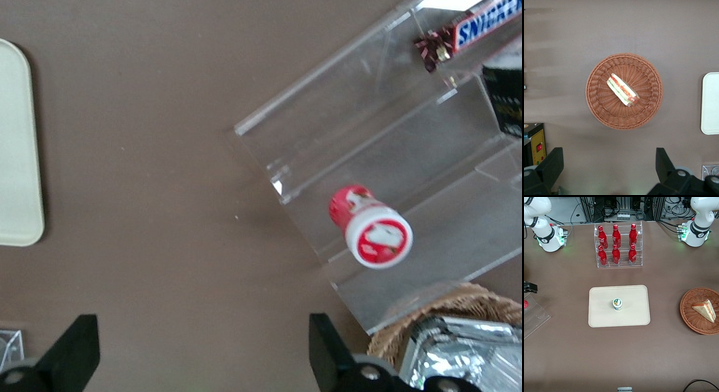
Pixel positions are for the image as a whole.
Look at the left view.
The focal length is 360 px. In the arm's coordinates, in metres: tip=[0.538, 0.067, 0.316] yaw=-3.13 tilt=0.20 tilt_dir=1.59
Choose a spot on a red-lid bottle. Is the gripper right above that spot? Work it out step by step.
Red-lid bottle: pixel (371, 229)
Where the gripper would land: (220, 153)
Error right in the picture ≈ 0.134 m
Error up in the picture ≈ -0.033 m
Picture right, in the arm's axes = (cos(yaw), sin(yaw)) = (cos(-3.13), sin(-3.13)) = (-1.000, -0.012)
Picture up, in the arm's axes = (-sin(yaw), cos(yaw)) = (0.012, -1.000)
Move = error right · picture right + error up · picture up = 0.134 · (-1.000, -0.012) + (-0.033) · (0.012, -1.000) = (-0.134, 0.031) m
Target = tip + move = (0.538, 0.067) + (-0.134, 0.031) = (0.404, 0.098) m
Distance to move = √((-0.134)² + 0.031²) = 0.138 m
Lined up (within 0.02 m)? 0.138 ≥ 0.02, so no
